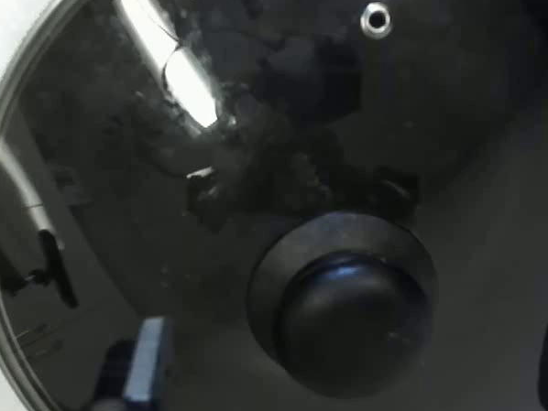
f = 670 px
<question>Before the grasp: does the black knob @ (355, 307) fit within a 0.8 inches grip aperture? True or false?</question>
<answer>False</answer>
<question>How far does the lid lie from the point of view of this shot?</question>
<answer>7.9 inches</answer>
